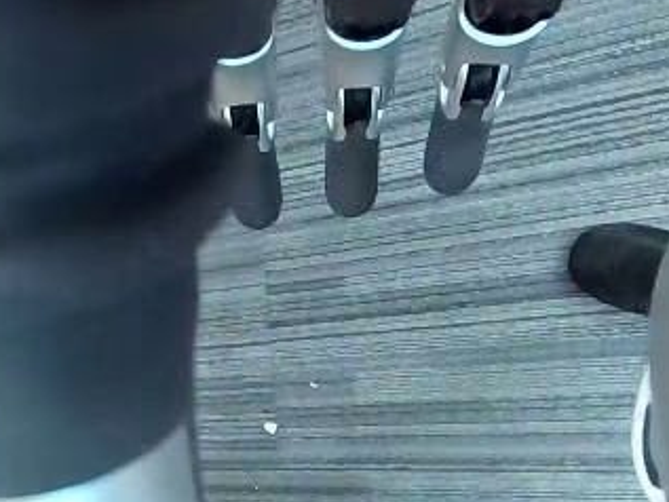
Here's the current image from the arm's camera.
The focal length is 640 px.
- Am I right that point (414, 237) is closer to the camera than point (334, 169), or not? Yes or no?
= no
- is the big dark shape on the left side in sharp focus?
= No, it's blurry
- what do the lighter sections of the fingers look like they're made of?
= Silvery metal or metallic-looking plastic
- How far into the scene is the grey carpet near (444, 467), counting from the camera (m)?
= 0.596
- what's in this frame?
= A wrist-camera view of robot fingers with dark tips along the top, a large dark blurry part on the left, and a streaky grey floor with a couple of small white bits on it.
